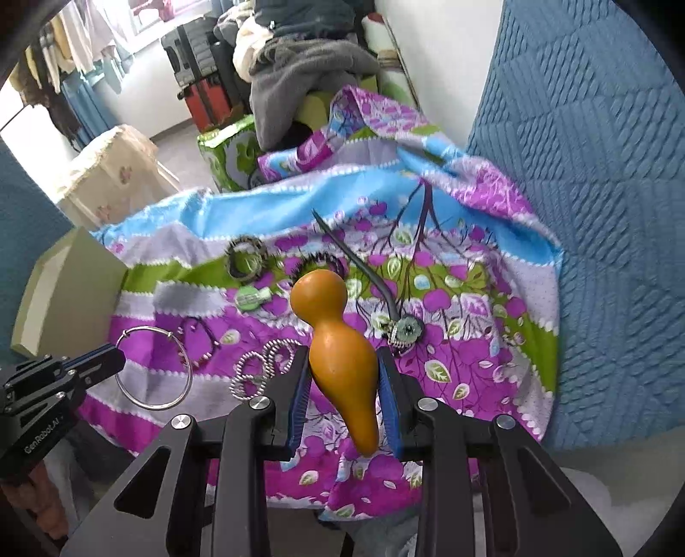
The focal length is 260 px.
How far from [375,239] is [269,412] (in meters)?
0.222

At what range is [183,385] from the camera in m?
0.206

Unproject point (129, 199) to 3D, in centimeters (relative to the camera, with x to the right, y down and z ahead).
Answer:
(-61.5, -25.2, 55.2)

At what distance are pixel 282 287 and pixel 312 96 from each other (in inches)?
17.37

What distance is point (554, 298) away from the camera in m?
0.164

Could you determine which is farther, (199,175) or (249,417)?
(199,175)

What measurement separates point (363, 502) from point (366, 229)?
25.9 cm

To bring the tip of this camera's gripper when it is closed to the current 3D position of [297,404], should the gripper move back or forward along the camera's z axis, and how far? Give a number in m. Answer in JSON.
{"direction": "back", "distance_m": 0.046}

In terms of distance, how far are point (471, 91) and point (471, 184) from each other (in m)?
0.242

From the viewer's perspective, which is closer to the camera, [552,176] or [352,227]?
[552,176]

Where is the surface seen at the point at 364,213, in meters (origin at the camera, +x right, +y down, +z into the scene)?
(0.026, -0.077, 0.271)

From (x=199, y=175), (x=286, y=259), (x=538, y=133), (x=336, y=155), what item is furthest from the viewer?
(x=199, y=175)

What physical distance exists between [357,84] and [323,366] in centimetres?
57.4

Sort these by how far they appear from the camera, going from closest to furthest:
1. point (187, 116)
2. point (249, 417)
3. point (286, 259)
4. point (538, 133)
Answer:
point (249, 417) → point (538, 133) → point (286, 259) → point (187, 116)

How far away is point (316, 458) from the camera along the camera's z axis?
17.4cm

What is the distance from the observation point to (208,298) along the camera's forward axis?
0.816 feet

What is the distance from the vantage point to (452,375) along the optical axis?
0.627ft

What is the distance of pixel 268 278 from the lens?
25.9 cm

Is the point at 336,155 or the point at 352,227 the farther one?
the point at 336,155

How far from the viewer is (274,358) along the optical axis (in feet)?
0.679

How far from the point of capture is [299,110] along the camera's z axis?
475mm

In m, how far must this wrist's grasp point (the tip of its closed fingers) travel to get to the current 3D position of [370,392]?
0.035

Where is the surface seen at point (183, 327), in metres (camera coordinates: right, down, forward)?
(-0.163, 0.043, 0.235)

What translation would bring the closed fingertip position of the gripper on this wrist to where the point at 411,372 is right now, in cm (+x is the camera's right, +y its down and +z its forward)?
(5.8, 3.5, 7.4)

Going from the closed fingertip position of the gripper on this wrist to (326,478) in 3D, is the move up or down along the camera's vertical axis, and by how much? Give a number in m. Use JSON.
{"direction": "down", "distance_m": 0.112}

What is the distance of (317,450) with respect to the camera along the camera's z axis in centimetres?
17.8

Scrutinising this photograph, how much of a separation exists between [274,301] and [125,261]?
0.909ft
